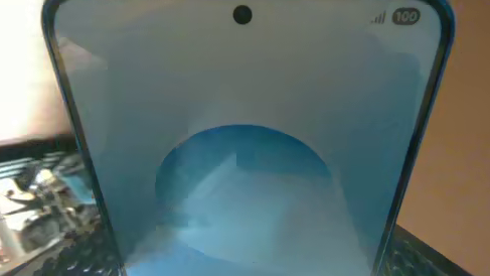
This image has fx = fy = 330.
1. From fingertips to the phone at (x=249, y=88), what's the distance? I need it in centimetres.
5.0 centimeters
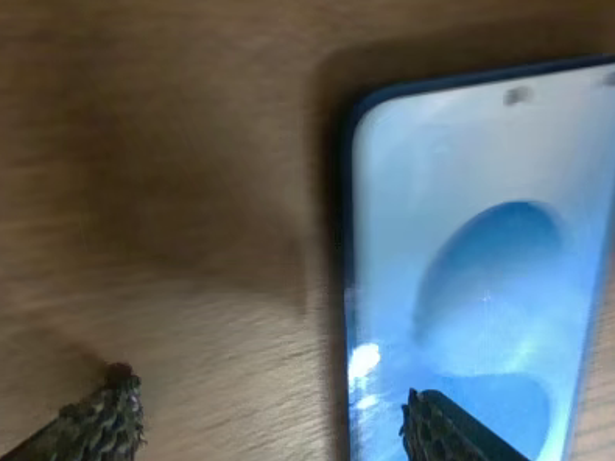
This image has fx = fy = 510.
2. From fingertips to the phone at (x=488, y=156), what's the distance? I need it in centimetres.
6.8 centimeters
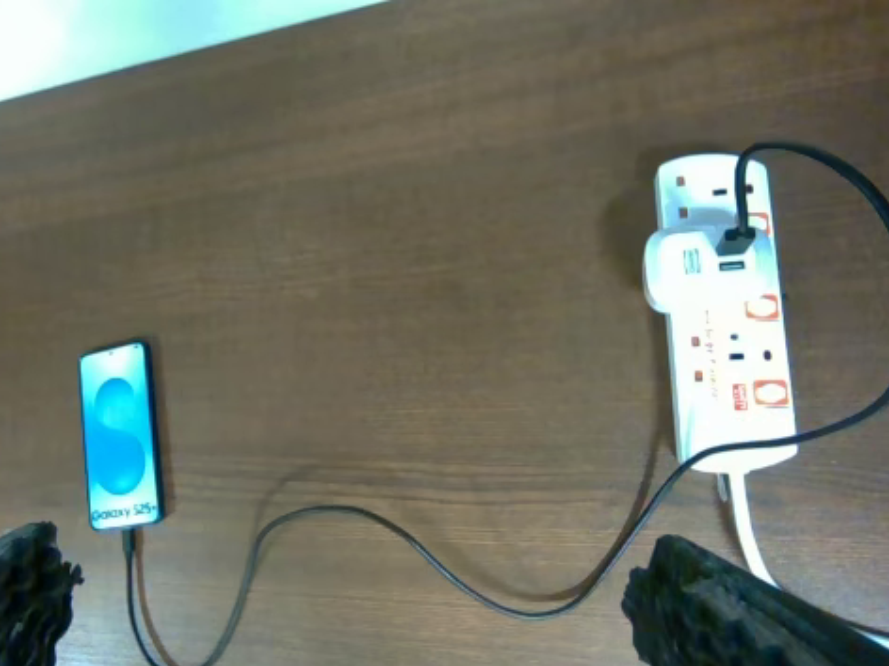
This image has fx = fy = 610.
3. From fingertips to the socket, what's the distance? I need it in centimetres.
37.6 centimeters
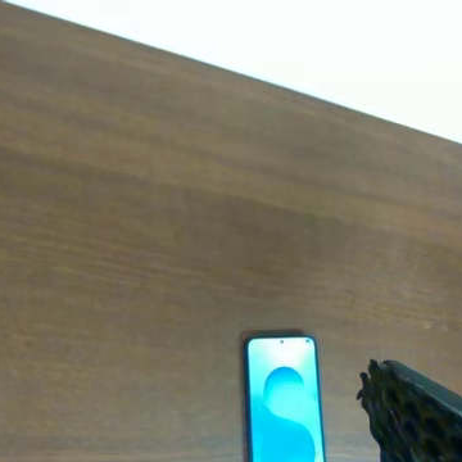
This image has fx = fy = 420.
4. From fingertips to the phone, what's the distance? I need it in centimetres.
33.2 centimeters
